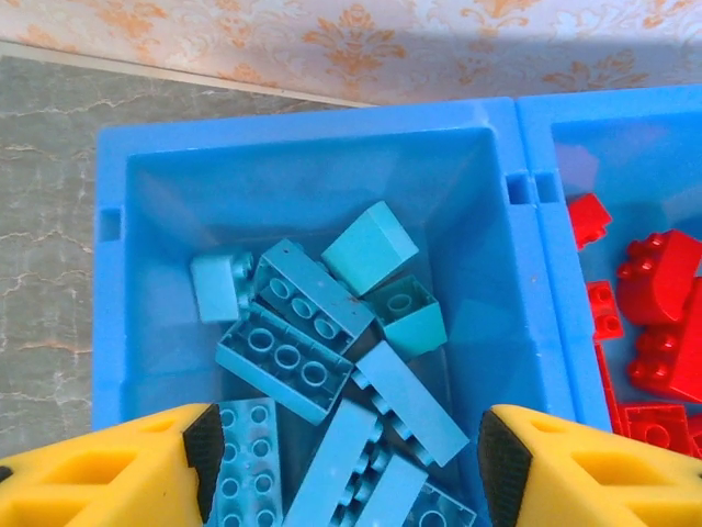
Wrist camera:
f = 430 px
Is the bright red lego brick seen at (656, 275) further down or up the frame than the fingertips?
Up
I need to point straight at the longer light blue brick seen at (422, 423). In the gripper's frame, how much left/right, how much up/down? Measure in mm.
Right: 34 mm / down: 86 mm
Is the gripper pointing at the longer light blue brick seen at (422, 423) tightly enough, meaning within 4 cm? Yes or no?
No
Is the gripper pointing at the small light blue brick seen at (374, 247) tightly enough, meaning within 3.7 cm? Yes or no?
Yes
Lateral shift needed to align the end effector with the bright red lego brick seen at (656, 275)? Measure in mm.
Right: 163 mm
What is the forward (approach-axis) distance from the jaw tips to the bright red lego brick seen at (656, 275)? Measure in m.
0.136 m
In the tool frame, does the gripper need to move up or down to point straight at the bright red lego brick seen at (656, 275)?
Down
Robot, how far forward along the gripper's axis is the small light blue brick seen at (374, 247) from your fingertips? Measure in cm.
12.5 cm
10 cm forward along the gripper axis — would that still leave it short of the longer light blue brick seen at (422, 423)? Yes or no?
No
